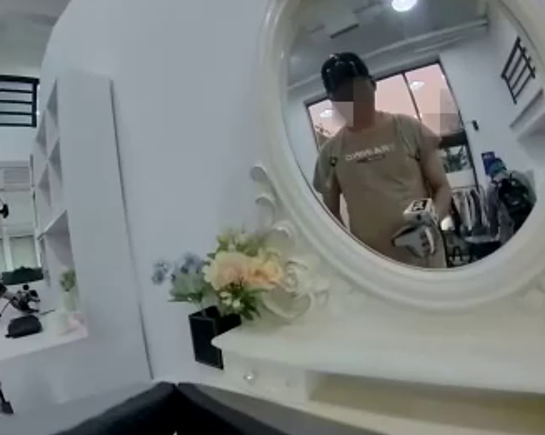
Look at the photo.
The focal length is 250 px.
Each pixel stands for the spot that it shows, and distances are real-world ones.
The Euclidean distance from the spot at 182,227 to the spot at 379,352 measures 59.4 centimetres.
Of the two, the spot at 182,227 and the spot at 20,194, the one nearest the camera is the spot at 182,227.
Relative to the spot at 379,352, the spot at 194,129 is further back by 33.8 centimetres.
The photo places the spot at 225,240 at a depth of 54.3 centimetres.
